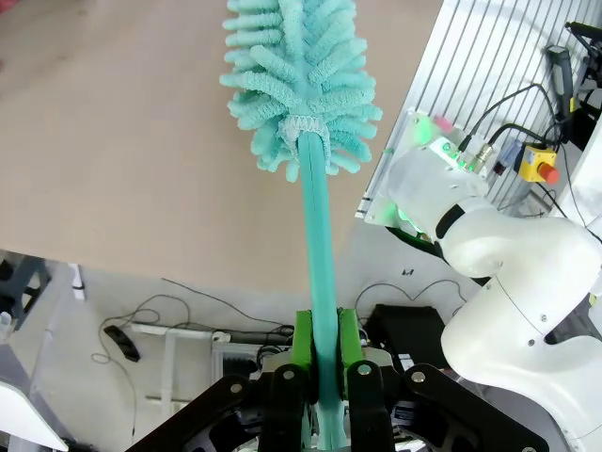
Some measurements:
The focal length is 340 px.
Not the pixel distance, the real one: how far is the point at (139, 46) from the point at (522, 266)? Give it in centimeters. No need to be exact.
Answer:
I'd say 50 centimeters.
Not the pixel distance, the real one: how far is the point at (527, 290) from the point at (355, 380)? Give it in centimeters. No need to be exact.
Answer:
I'd say 33 centimeters.
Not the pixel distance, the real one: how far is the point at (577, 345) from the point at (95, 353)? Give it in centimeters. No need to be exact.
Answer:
I'd say 246 centimeters.
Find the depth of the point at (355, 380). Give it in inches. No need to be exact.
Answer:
4 inches from the camera.
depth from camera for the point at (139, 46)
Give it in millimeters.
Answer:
It's 311 millimeters away.
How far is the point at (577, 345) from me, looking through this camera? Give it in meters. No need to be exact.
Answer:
0.30 meters, roughly.
